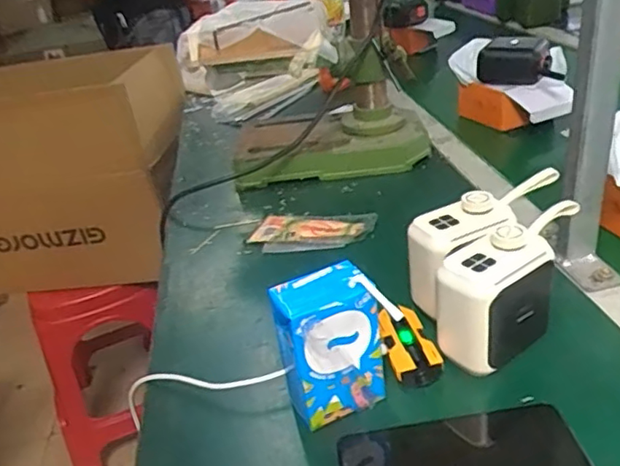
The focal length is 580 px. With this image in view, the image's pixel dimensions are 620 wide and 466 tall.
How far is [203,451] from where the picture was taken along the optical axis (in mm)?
437

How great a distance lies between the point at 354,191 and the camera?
81.8 cm

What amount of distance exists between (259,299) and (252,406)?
0.145 m

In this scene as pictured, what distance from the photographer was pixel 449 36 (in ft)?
4.732

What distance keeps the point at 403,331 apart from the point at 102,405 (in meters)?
1.458

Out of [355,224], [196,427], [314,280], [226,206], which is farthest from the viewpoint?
[226,206]

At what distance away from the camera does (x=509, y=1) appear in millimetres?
1523

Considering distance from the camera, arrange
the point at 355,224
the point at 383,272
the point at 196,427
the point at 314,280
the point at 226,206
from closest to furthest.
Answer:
the point at 314,280 → the point at 196,427 → the point at 383,272 → the point at 355,224 → the point at 226,206

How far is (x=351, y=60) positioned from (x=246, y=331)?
0.444 metres

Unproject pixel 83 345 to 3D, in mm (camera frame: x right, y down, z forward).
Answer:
(-725, 361, 1863)

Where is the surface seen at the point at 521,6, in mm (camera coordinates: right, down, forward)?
(548, -588, 1511)

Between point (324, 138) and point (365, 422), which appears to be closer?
point (365, 422)

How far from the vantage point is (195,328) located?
1.935ft

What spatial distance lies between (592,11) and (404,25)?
3.320ft

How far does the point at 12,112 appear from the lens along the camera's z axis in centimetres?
110.1

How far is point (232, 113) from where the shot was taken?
122.6 cm

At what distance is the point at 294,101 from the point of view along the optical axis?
1.281 meters

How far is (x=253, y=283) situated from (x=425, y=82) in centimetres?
105.4

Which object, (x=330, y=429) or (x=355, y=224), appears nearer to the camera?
(x=330, y=429)

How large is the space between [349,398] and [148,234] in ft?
3.002

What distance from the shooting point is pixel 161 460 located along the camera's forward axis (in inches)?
16.88

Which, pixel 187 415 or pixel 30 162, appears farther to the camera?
pixel 30 162

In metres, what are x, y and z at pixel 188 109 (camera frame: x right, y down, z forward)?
(-0.272, -0.276, 1.306)
